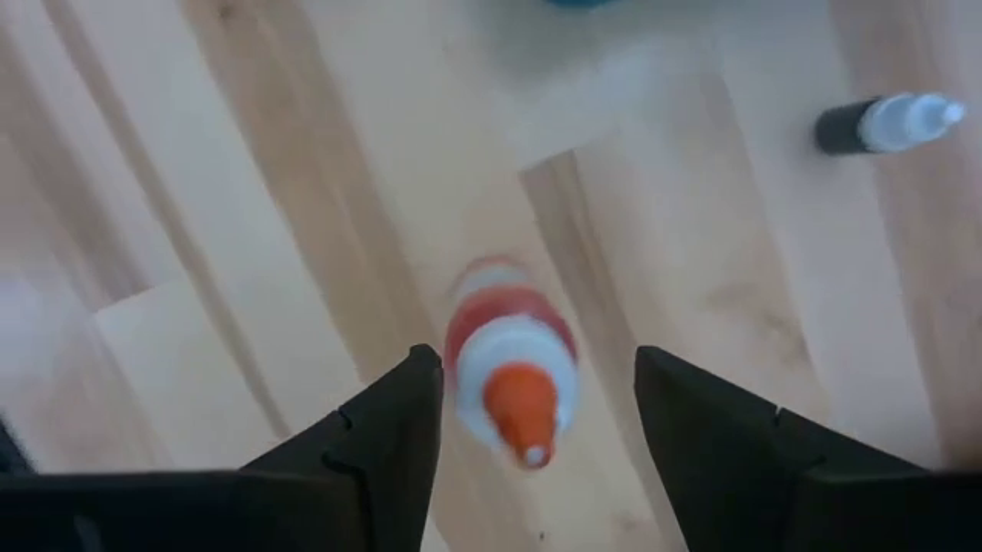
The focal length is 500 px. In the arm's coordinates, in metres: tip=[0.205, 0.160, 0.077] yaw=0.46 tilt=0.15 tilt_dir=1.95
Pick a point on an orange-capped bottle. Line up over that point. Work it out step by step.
Orange-capped bottle: pixel (507, 345)
Spot straight below the gripper: (541, 363)
Gap right in the picture ≈ -0.007 m
Gap up in the picture ≈ 0.004 m
Picture right, in the arm's axes = (cos(yaw), sin(yaw)) = (cos(0.46), sin(0.46)) = (0.896, 0.444)
Picture up, in the arm's axes = (-sin(yaw), cos(yaw)) = (-0.444, 0.896)
Move = gap right × picture right + gap up × picture up = -0.007 × (0.896, 0.444) + 0.004 × (-0.444, 0.896) = (-0.008, 0.000) m
New position = tip + move = (0.205, 0.160) + (-0.008, 0.000) = (0.197, 0.160) m
Length of the move = √((-0.008)² + 0.000²) = 0.008 m
Lined up already (within 0.02 m)? 0.008 < 0.02, so yes
